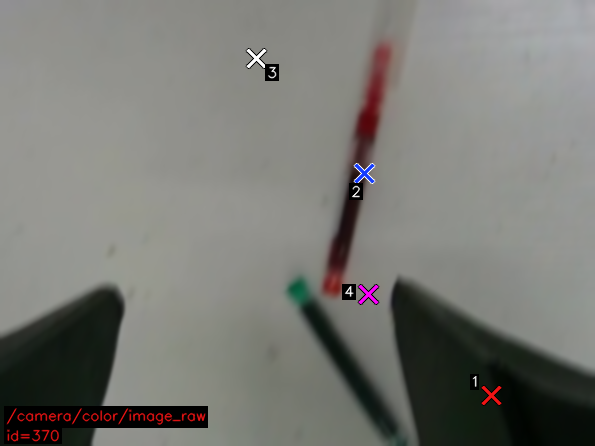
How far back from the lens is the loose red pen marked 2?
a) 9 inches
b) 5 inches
a

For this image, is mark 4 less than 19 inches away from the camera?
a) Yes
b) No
a

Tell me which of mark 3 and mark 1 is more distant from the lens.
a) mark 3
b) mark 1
a

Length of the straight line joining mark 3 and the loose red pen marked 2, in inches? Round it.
3 inches

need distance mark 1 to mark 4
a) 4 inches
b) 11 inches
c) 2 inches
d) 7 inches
d

